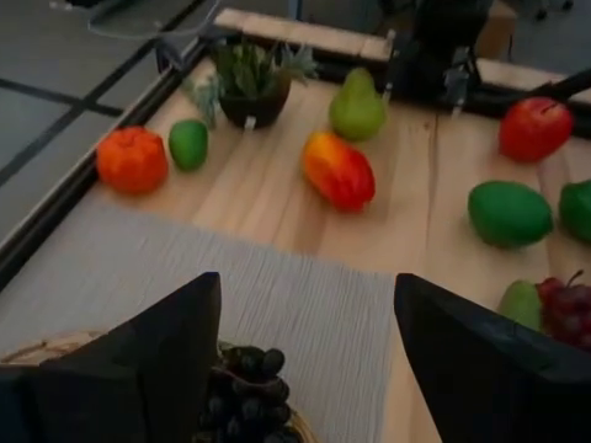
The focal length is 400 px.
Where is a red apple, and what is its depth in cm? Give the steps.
Pixel: (537, 123)
Opposite edges: (536, 97), (536, 161)
Size in pixels = 161 - 97 = 64 px
Real size ≈ 8.2 cm
Distance from the camera = focal length * real size / size in pixels = 400 * 8.2 / 64 = 51.2 cm
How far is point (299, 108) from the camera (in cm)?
59.4
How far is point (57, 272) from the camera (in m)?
0.390
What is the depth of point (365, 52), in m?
0.700
